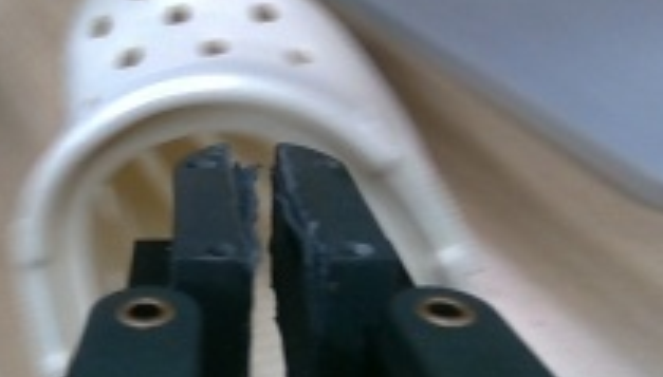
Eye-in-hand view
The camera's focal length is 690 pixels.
### how about the point at x=52, y=137, is it farther than 36 centimeters from the camera
Reply YES or NO.
NO

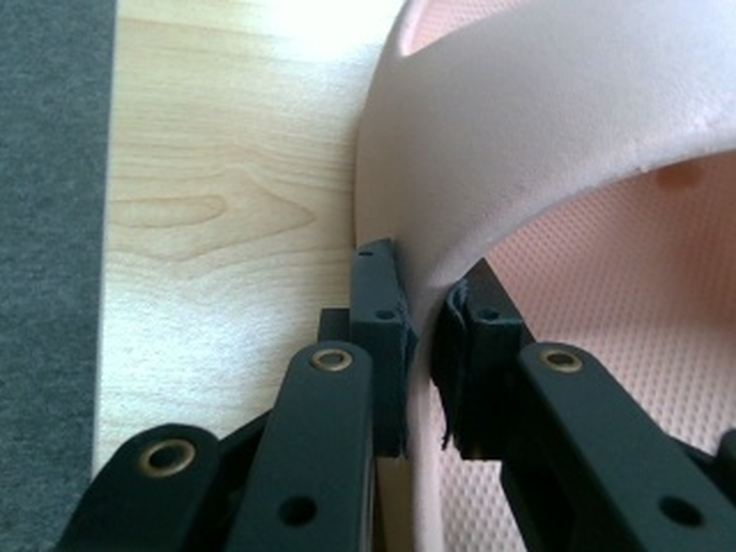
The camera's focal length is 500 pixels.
### how about the point at x=718, y=51, is it farther than 5.5 centimeters from the camera
Reply YES or NO.
YES

